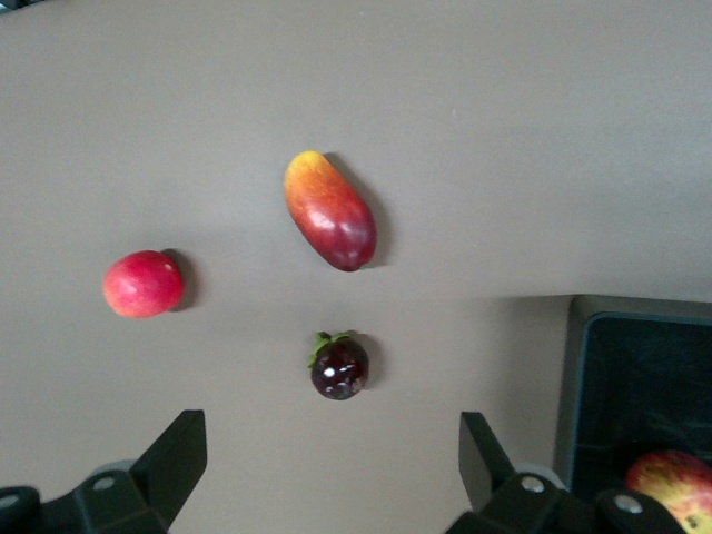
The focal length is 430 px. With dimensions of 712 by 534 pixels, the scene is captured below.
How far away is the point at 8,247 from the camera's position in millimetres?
585

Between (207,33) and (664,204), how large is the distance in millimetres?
467

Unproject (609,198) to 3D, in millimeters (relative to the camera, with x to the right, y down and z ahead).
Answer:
(214, -63, 367)

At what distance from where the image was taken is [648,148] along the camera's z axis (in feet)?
1.158

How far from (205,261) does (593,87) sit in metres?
0.424

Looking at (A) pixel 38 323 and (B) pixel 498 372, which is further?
(A) pixel 38 323

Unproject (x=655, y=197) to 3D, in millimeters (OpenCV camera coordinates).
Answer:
(248, -62, 357)

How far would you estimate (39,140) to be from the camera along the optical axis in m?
0.537

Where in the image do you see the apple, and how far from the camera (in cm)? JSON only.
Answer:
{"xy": [672, 485], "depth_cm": 33.5}

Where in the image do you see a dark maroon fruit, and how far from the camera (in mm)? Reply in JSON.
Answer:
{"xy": [339, 367], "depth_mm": 411}

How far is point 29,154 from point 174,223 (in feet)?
0.755

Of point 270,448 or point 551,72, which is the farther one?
point 270,448

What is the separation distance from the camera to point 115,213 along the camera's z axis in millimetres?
523

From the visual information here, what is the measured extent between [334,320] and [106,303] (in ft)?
1.028

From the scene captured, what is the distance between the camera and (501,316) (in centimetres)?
41.1

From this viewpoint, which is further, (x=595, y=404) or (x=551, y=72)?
(x=595, y=404)

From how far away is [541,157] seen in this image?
1.239 feet

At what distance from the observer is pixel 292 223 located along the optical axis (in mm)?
457

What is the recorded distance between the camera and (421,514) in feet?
1.550
